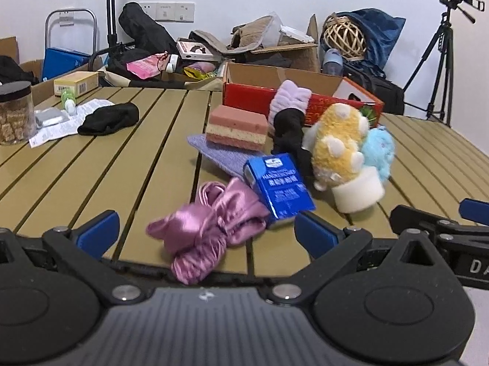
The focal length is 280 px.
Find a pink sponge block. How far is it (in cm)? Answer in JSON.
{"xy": [237, 129], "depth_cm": 31.6}
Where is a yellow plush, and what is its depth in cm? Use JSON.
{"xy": [336, 141], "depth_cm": 27.4}
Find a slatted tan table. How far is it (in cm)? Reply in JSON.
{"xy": [70, 178], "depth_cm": 32.2}
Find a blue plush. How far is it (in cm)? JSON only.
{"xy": [379, 151], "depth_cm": 29.8}
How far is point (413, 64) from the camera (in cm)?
112.8
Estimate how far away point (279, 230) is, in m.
0.263
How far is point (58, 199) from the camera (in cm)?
28.2
